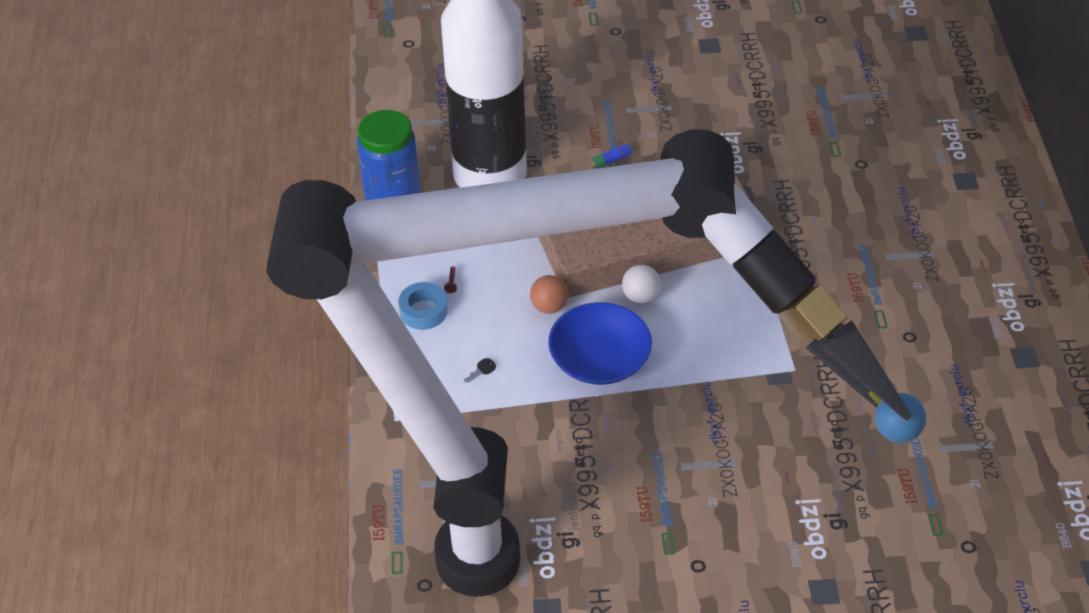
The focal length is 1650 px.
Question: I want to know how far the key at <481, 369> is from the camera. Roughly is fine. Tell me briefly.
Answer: Somewhere near 6 feet.

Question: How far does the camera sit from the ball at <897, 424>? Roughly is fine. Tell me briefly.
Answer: Estimated at 5 feet.

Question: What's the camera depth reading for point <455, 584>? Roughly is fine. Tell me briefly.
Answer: Maybe 5 feet.

